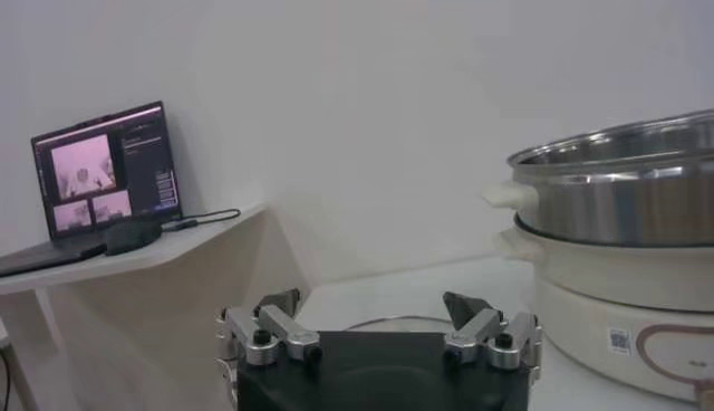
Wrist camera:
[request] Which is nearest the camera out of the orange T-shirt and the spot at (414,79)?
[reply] not visible
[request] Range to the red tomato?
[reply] no red tomato in this image
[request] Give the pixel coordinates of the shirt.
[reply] no shirt in this image
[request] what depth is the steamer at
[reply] 30.0 cm
